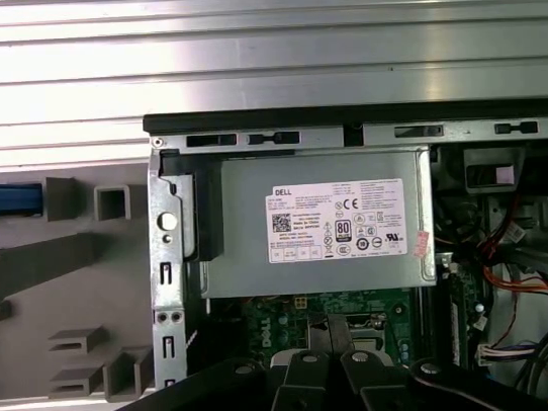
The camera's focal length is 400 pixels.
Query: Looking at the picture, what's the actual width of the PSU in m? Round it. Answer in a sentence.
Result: Width-wise, the PSU comes in at 0.08 meters.
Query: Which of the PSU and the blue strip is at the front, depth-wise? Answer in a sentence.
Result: Of the PSU and the blue strip, nearest the camera position is the PSU.
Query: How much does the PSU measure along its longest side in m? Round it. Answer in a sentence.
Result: The span of the PSU along its longest direction is 0.12 meters.
